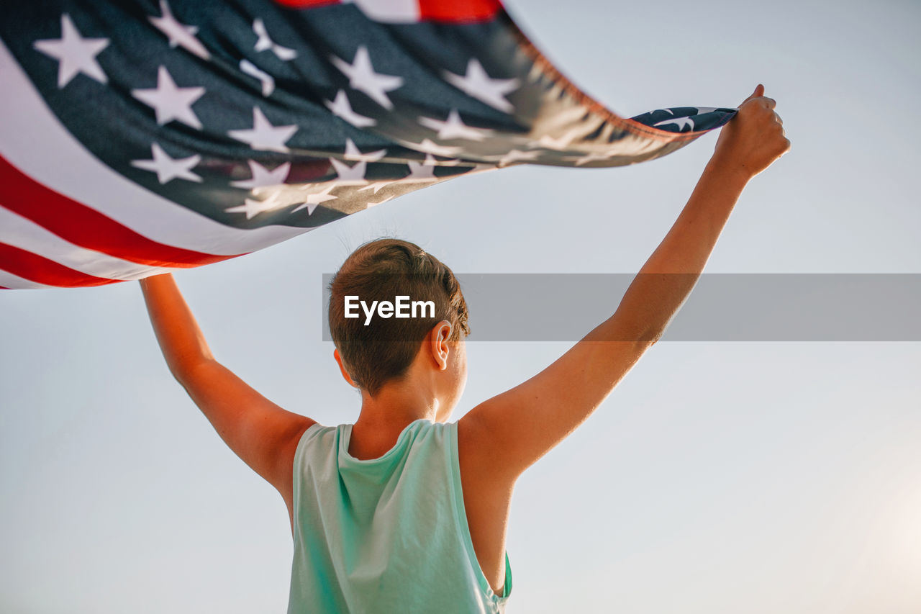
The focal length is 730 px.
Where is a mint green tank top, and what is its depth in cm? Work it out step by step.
Location: (385, 528)
Edges: (295, 456), (496, 613)
Size in the image = √((496 - 295)² + (613 - 456)²) = 255 px
Real size ≈ 32.0 cm
Distance from the camera = focal length · real size / size in the image = 730 · 32.0 / 255 = 91.6 cm
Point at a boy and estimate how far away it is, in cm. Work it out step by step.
Location: (413, 380)
Edges: (288, 514), (786, 150)
Size in the image = √((786 - 288)² + (514 - 150)²) = 617 px
Real size ≈ 80.5 cm
Distance from the camera = focal length · real size / size in the image = 730 · 80.5 / 617 = 95.2 cm
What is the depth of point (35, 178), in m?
1.036
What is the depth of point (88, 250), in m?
1.176
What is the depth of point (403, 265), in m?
1.037
